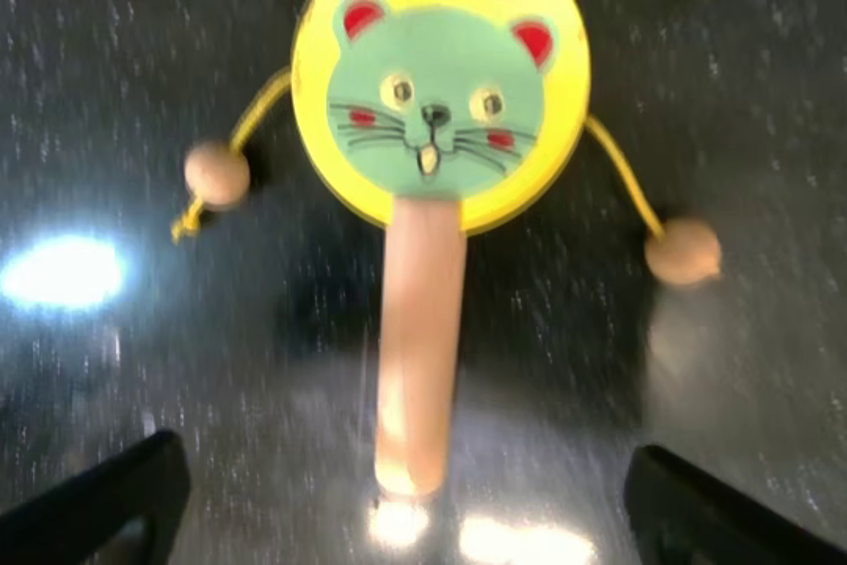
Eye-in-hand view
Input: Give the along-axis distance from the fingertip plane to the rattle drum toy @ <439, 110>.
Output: Approx. 1.5 centimetres
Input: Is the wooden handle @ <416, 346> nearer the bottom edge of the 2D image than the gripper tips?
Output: No
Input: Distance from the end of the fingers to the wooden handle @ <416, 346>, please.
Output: Approx. 2.1 centimetres
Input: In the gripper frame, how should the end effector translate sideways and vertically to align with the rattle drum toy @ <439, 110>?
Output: 0.4 centimetres right; 6.0 centimetres up
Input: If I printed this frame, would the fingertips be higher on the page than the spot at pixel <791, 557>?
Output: Yes
